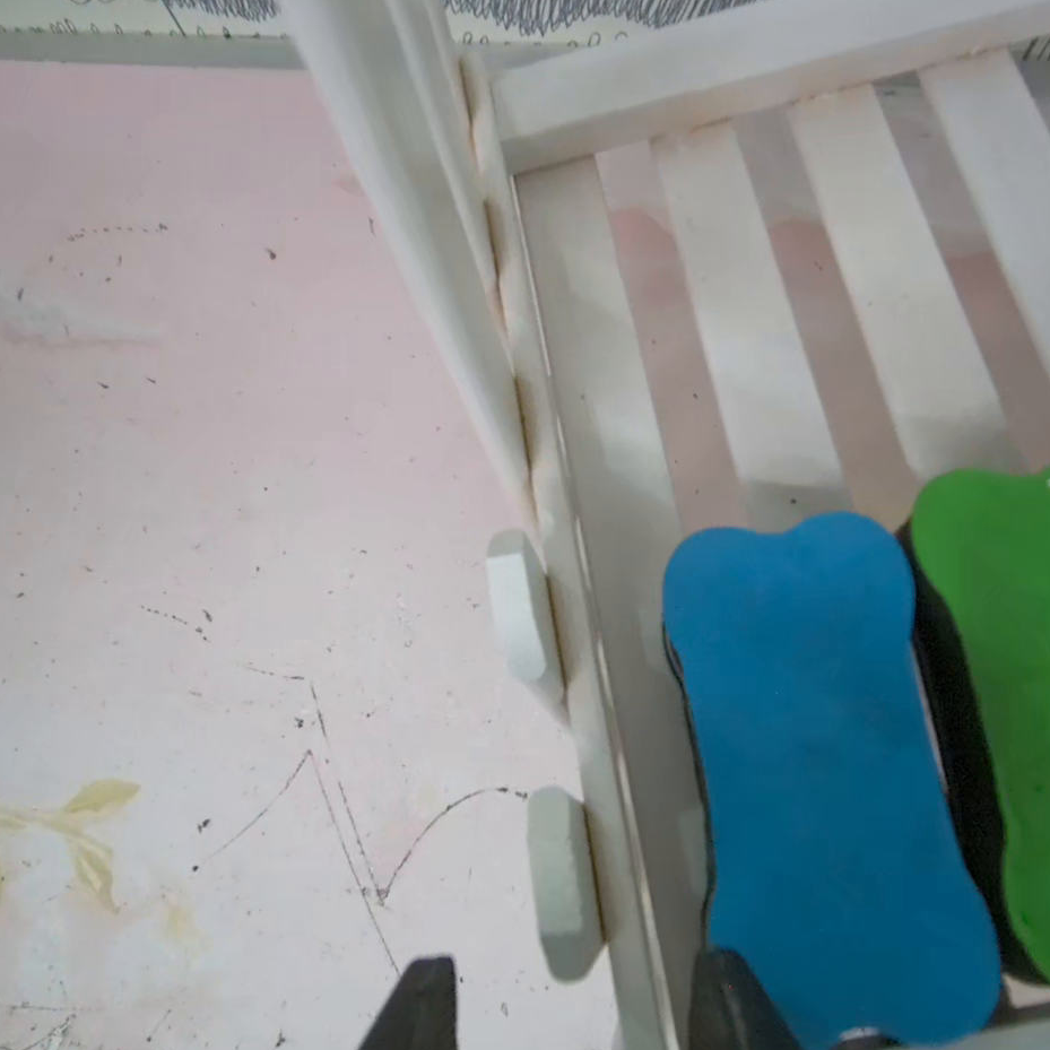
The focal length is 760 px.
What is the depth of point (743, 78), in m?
0.167
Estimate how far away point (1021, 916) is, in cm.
10.0
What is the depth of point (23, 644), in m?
0.307
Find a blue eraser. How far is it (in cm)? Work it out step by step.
Pixel: (816, 766)
Opposite edges: (706, 803), (941, 771)
Size in pixels = √((941 − 706)² + (803 − 771)²) = 237 px
Real size ≈ 3.3 cm
Depth = focal length × real size ÷ size in pixels = 760 × 3.3 ÷ 237 = 10.6 cm
